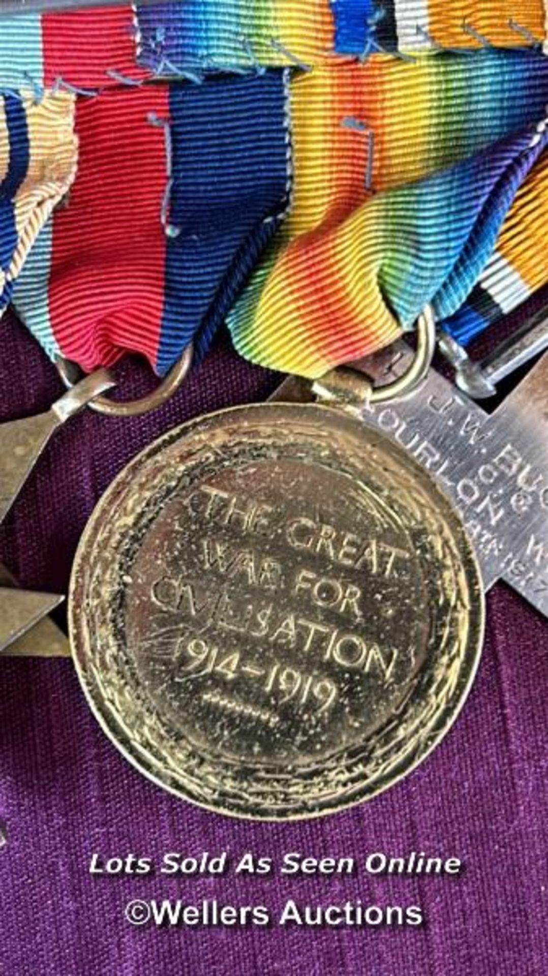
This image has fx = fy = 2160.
A grasp on the bronze victory medal at <274, 612> requires a jaw opening of about 36mm.
The estimated depth of the red and blue striped ribbon at <126, 232> from the camera is 191mm.
The distance from the camera to the bronze victory medal at <274, 612> is 190mm.
